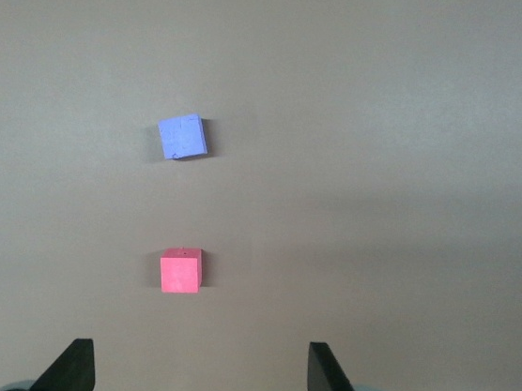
Horizontal centring requires the pinkish-red cube at (180,263) to move toward the right.
to get centred horizontally in the frame, the purple block at (182,136) needs to go right.
The vertical direction in the picture that takes the pinkish-red cube at (180,263) to the purple block at (182,136) is up.
